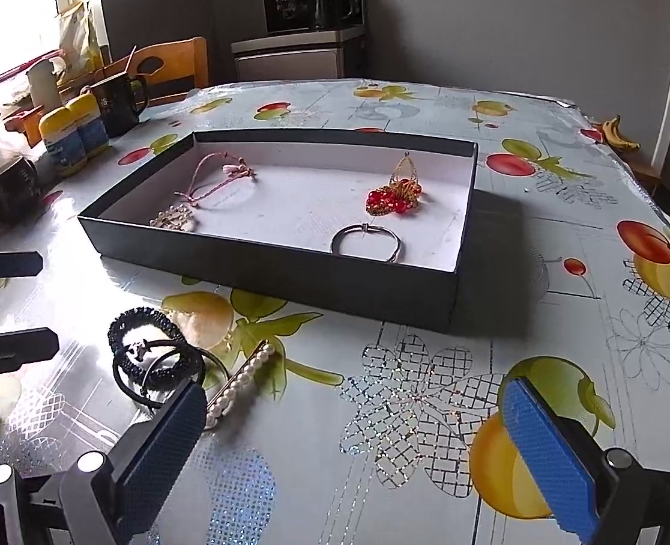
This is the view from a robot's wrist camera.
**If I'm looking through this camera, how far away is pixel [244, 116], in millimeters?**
Close to 525 mm.

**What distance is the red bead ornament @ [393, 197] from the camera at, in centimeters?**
It's 27.1 cm away.

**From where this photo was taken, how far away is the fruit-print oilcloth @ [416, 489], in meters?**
It's 0.127 m away.

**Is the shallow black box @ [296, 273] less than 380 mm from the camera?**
yes

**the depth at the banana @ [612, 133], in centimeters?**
The depth is 86.2 cm.

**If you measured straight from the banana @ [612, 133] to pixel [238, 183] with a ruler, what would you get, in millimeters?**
Roughly 1152 mm in a straight line.

